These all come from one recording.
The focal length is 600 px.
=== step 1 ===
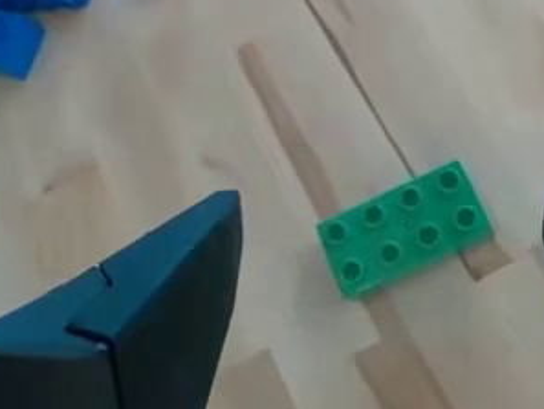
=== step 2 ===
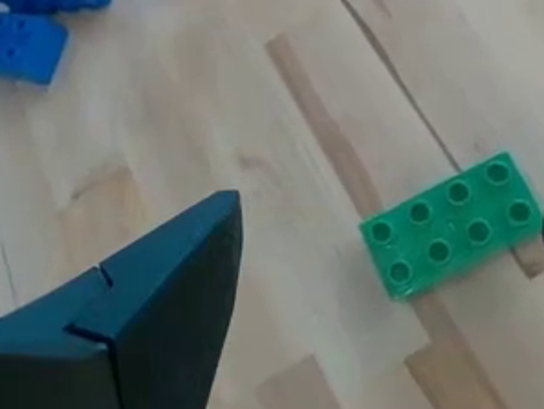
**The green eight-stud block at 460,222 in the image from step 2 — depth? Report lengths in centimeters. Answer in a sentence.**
Seen from the camera, the green eight-stud block at 460,222 in the image from step 2 lies at a depth of 22 cm.

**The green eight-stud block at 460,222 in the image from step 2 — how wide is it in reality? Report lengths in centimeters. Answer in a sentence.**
Measured across, the green eight-stud block at 460,222 in the image from step 2 comes to 3 cm.

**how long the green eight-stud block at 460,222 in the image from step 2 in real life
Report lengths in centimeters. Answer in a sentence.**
The real-world length of the green eight-stud block at 460,222 in the image from step 2 comes to approximately 6 cm.

